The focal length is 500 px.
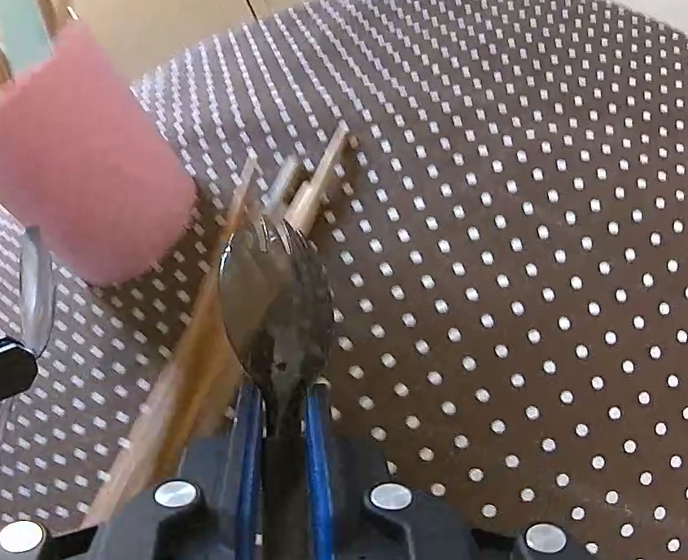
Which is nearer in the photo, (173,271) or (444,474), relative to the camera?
(444,474)

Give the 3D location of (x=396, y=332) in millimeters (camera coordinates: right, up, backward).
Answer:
(18, -17, -164)

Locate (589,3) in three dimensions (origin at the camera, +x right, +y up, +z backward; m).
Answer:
(0.155, 0.164, -0.244)

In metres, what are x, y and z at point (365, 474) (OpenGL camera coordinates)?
(0.005, -0.036, -0.090)

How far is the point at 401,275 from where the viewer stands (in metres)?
0.176

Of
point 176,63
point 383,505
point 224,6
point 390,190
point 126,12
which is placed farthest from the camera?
point 224,6

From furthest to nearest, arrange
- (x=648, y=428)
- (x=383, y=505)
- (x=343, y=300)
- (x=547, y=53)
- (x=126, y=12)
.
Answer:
(x=126, y=12) → (x=547, y=53) → (x=343, y=300) → (x=648, y=428) → (x=383, y=505)

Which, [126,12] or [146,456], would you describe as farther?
[126,12]

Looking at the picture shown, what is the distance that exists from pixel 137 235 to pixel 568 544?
0.638ft

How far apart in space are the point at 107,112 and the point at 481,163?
0.152 m

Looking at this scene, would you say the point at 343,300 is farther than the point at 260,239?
Yes

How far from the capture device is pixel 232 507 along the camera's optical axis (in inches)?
3.04

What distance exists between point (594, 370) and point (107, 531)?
13.6cm

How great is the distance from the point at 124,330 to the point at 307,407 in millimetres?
114

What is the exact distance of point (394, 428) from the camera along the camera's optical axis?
0.147 metres

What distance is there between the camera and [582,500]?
0.120m

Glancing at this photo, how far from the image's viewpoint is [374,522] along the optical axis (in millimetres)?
75

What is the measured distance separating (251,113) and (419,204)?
0.113 m

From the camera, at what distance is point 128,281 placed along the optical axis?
20.9 cm

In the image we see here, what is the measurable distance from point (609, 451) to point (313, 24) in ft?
0.947

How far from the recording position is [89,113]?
0.169 m

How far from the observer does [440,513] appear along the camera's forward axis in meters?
0.075

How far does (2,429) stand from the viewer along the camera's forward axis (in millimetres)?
181
